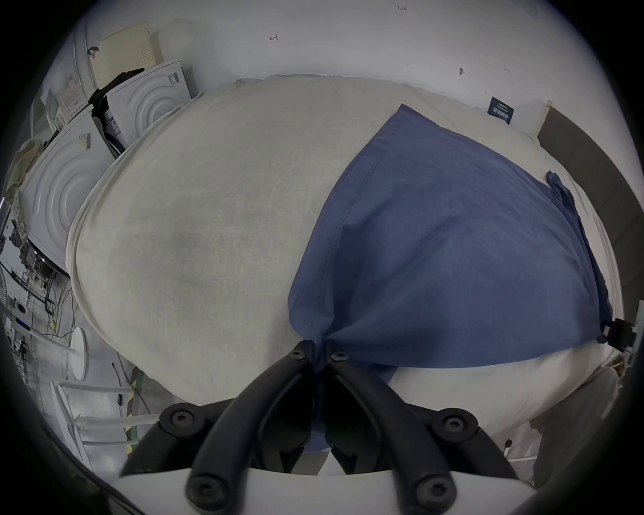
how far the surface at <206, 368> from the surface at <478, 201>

~317 millimeters

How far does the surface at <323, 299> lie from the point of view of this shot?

~125 millimeters

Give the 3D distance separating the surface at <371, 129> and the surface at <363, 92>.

~293 millimeters

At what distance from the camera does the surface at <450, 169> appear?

~201 millimeters

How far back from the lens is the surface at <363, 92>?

~382 millimeters

